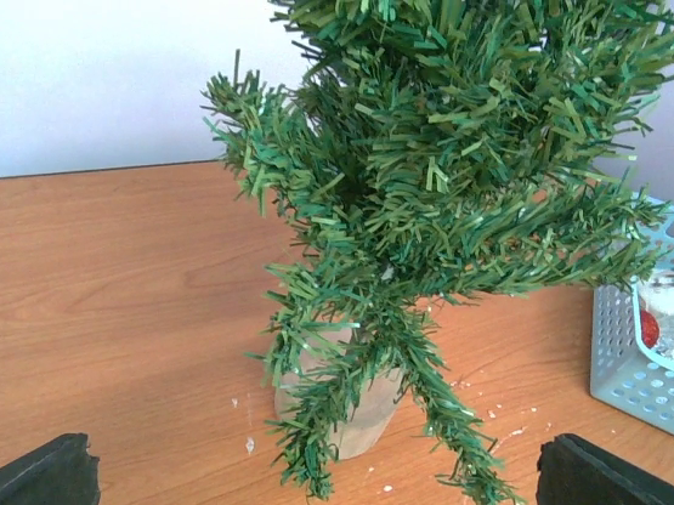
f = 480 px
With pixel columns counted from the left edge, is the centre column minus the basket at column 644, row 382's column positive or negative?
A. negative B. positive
A
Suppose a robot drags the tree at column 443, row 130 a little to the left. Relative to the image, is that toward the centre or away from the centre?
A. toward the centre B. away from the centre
A
